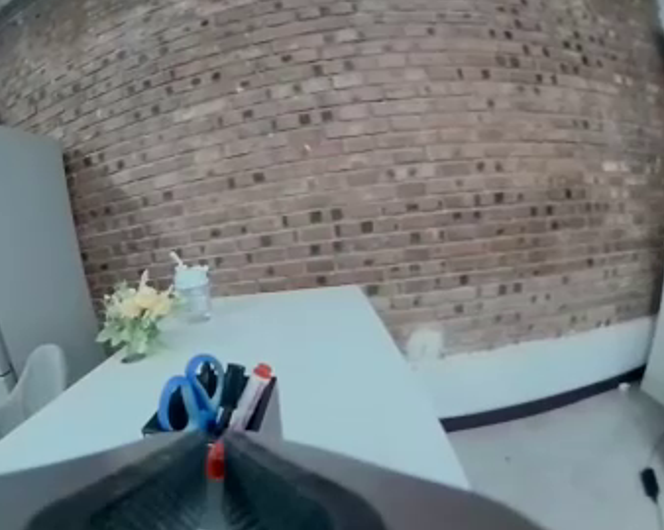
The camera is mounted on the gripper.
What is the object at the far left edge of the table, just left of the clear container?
A small flower arrangement
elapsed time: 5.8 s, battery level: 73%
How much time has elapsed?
The elapsed time is 5.8 s.
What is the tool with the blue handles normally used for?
It is normally used for cutting things such as paper.
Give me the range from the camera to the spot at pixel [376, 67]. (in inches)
around 41.1 inches
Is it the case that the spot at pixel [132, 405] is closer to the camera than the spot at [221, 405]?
no
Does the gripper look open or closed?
The gripper looks closed, with its fingertips close together.
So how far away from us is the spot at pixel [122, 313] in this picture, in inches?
around 19.1 inches
